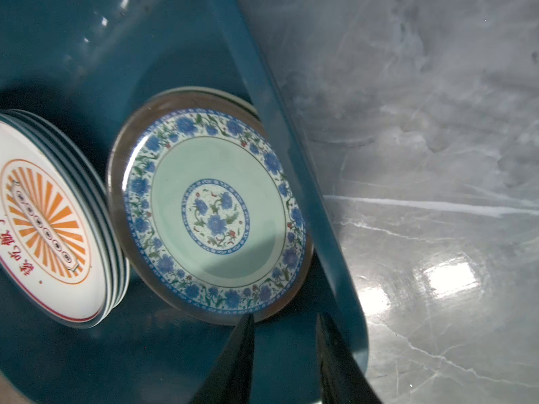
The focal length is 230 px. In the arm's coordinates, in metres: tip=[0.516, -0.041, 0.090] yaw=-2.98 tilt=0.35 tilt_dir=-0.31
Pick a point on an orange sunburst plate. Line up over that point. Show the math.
Orange sunburst plate: pixel (39, 216)
Where the gripper would land: (306, 259)
Gap right in the image ≈ -0.239 m
Gap up in the image ≈ -0.002 m
Image right, in the arm's axes = (cos(yaw), sin(yaw)) = (cos(-2.98), sin(-2.98)) = (-0.987, -0.161)
Image up, in the arm's axes = (-sin(yaw), cos(yaw)) = (0.161, -0.987)
Move = gap right × image right + gap up × image up = -0.239 × (-0.987, -0.161) + (-0.002) × (0.161, -0.987) = (0.236, 0.040) m
New position = tip + move = (0.516, -0.041) + (0.236, 0.040) = (0.752, -0.001) m
Length of the move = √(0.236² + 0.040²) = 0.239 m
Lined up to begin with (within 0.02 m)? 0.239 ≥ 0.02, so no
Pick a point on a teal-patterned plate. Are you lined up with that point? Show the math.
Teal-patterned plate: pixel (214, 209)
Where the gripper would land: (306, 259)
Gap right in the image ≈ -0.069 m
Gap up in the image ≈ 0.018 m
Image right, in the arm's axes = (cos(yaw), sin(yaw)) = (cos(-2.98), sin(-2.98)) = (-0.987, -0.161)
Image up, in the arm's axes = (-sin(yaw), cos(yaw)) = (0.161, -0.987)
Move = gap right × image right + gap up × image up = -0.069 × (-0.987, -0.161) + 0.018 × (0.161, -0.987) = (0.071, -0.007) m
New position = tip + move = (0.516, -0.041) + (0.071, -0.007) = (0.587, -0.048) m
Length of the move = √(0.071² + (-0.007)²) = 0.071 m
Lined up (within 0.02 m)? 0.071 ≥ 0.02, so no
